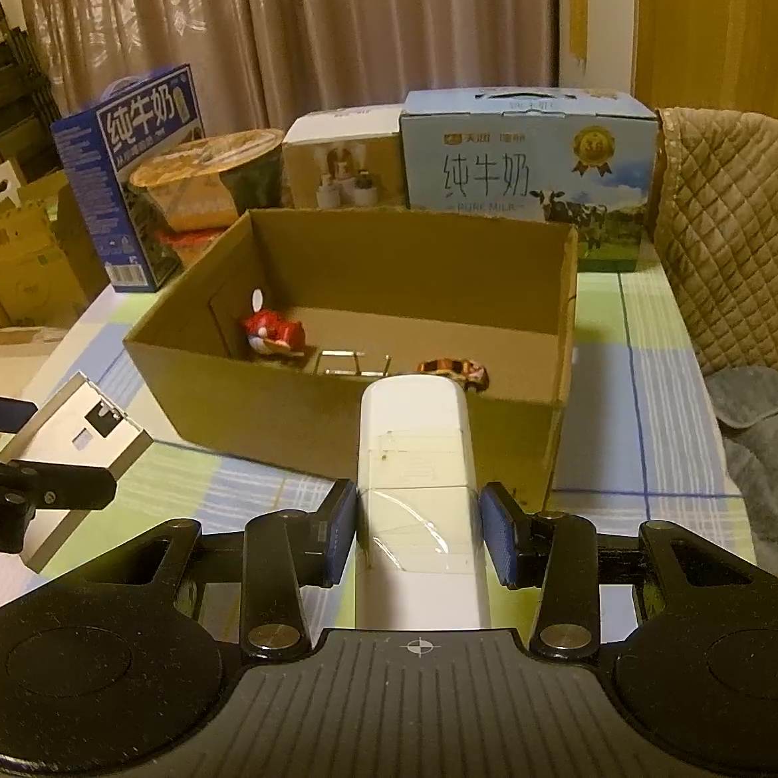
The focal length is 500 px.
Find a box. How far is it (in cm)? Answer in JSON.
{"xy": [481, 290], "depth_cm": 48.3}
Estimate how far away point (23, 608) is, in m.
0.05
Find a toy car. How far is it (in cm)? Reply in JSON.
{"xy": [473, 374], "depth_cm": 45.0}
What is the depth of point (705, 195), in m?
0.56
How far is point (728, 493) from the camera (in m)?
0.35
